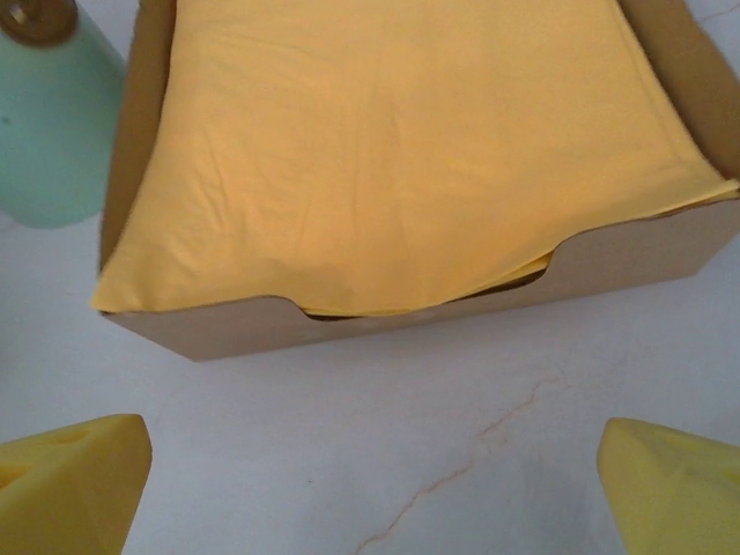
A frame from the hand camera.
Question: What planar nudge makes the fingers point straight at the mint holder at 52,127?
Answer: left by 14.2 cm and up by 4.2 cm

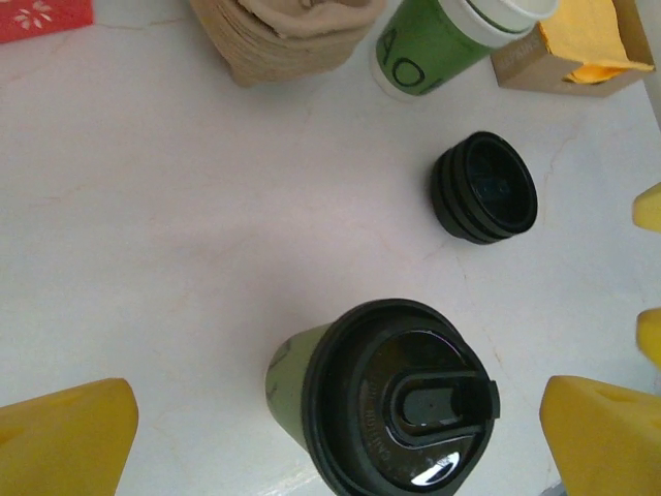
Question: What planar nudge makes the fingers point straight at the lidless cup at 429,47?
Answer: right by 6.8 cm and up by 7.6 cm

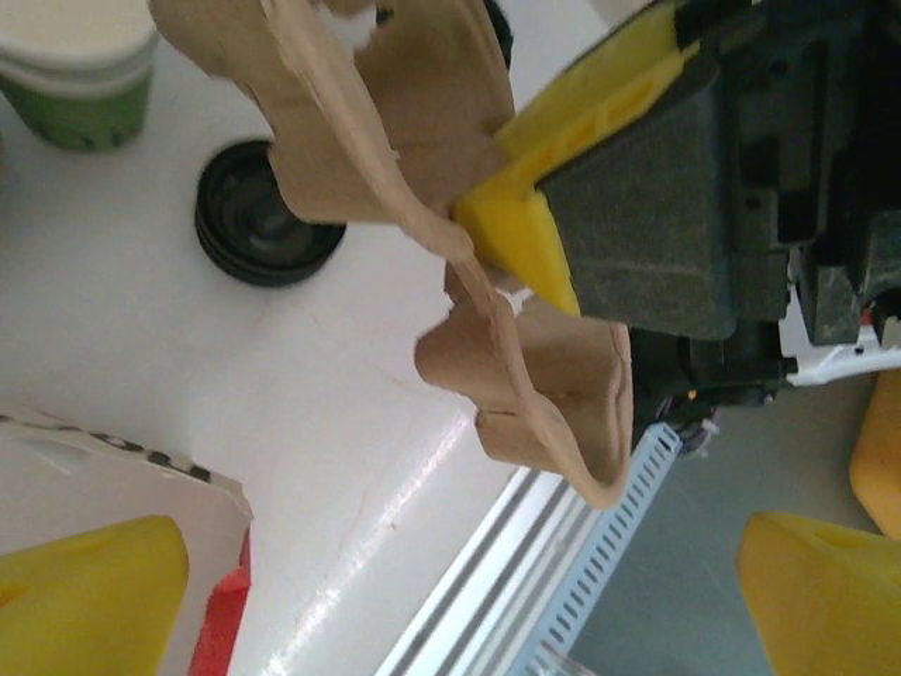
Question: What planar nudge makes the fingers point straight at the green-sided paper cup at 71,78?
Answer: left by 17.0 cm and up by 7.0 cm

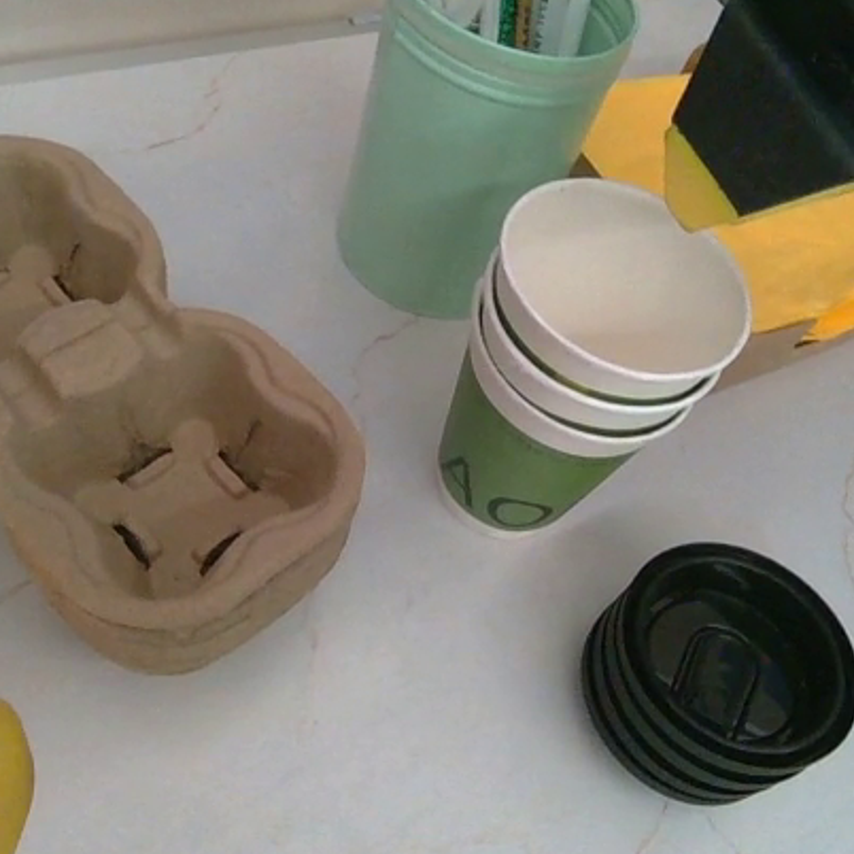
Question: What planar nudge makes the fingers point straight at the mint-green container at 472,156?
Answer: right by 1.4 cm and up by 2.3 cm

